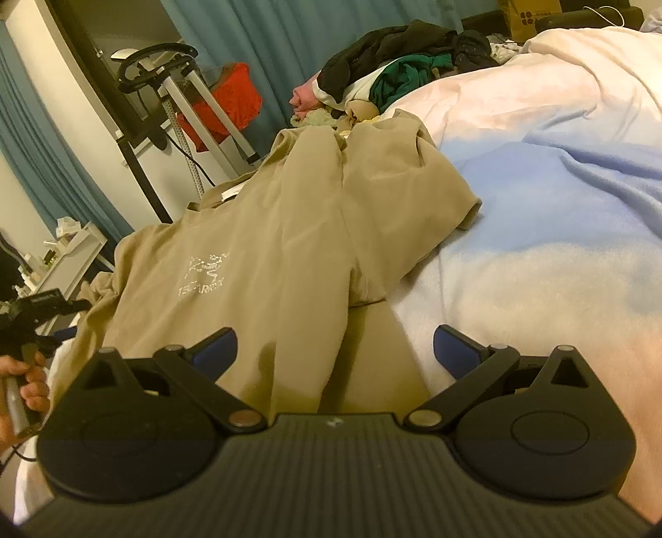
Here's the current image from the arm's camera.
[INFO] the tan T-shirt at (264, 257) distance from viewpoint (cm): 24.5
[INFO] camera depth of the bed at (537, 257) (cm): 13.8
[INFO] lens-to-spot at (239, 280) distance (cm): 24.2
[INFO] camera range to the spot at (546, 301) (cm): 12.0
